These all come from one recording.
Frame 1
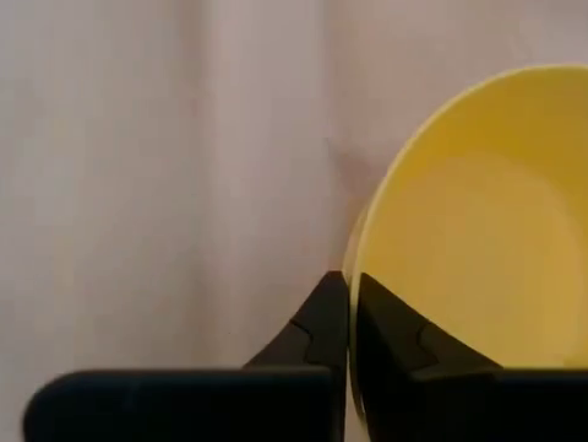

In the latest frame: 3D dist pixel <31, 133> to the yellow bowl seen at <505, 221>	175 millimetres.
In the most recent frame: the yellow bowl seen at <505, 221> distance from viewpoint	140 millimetres.
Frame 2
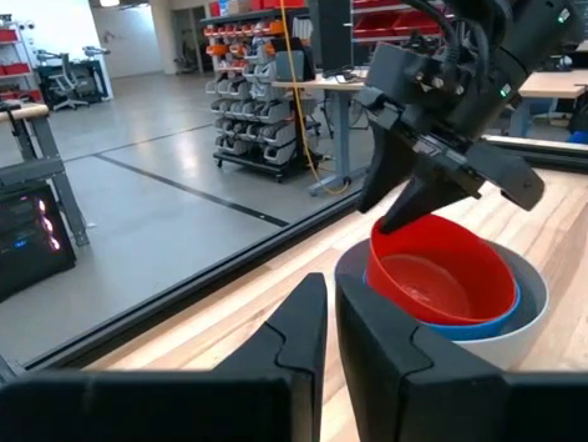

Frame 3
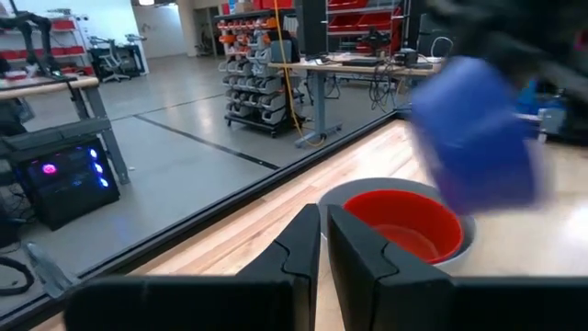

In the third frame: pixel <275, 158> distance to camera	2419 millimetres.
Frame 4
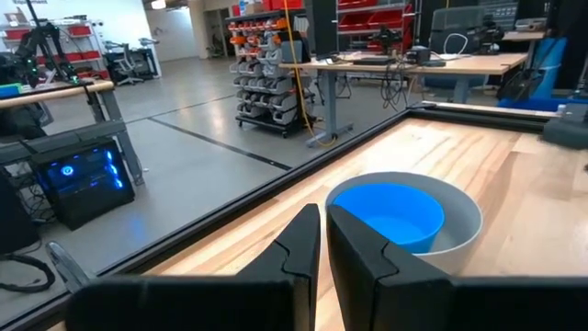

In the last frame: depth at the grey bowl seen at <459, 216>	331 millimetres.
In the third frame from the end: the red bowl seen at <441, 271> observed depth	331 millimetres.
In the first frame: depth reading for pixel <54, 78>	152 millimetres.
